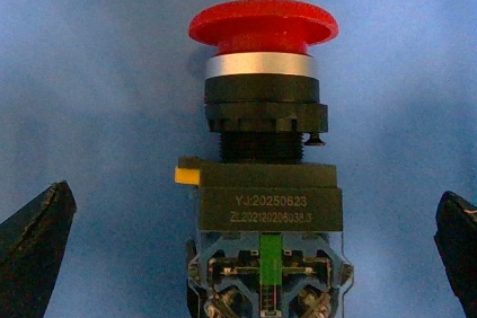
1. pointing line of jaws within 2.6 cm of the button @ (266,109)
Yes.
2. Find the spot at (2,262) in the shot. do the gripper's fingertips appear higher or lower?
In the shot, the gripper's fingertips appear higher than the spot at (2,262).
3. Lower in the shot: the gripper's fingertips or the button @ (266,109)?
The gripper's fingertips are lower in the shot.
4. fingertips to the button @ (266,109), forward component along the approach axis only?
For the fingertips to be even with the button @ (266,109), the arm must advance 11 mm.
